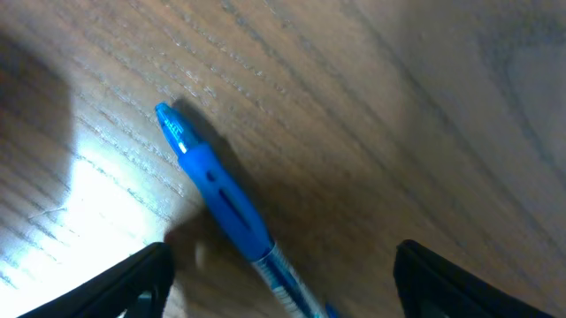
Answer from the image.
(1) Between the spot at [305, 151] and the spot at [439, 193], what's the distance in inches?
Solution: Approximately 2.1 inches.
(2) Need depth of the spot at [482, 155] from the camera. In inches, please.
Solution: About 4.2 inches from the camera.
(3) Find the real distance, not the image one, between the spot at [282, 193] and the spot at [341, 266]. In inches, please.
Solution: Best guess: 1.4 inches.
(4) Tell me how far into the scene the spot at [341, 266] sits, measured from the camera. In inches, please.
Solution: 4.2 inches, roughly.
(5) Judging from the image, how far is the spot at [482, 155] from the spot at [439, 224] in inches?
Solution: Close to 1.2 inches.
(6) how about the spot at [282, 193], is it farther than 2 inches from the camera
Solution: Yes
